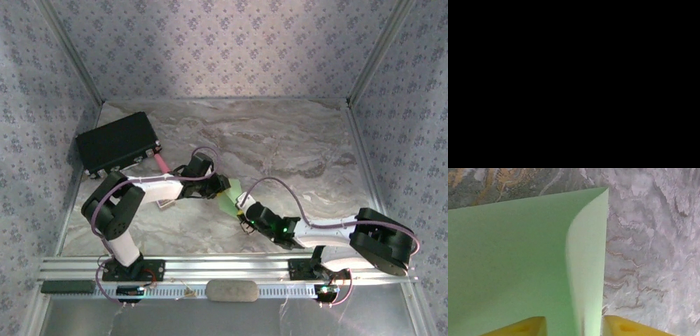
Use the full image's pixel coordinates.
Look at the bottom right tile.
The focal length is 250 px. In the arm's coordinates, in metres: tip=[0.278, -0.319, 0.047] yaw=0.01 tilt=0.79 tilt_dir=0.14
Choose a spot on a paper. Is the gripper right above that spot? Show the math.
Paper: at (505, 268)
Where the gripper would land: (530, 299)
Offset right in the picture ≈ -0.011 m
Offset up in the picture ≈ 0.019 m
Picture right, in the arm's axes = (cos(yaw), sin(yaw)) = (cos(0.01), sin(0.01)) = (1.000, 0.010)
Picture up, in the arm's axes = (-sin(yaw), cos(yaw)) = (-0.010, 1.000)
Move = offset right × picture right + offset up × picture up = -0.011 × (1.000, 0.010) + 0.019 × (-0.010, 1.000) = (-0.011, 0.019) m
New position = tip + move = (0.278, -0.319) + (-0.011, 0.019) = (0.267, -0.300) m
Distance to move = √((-0.011)² + 0.019²) = 0.022 m
Lined up (within 0.02 m)? 0.022 ≥ 0.02, so no
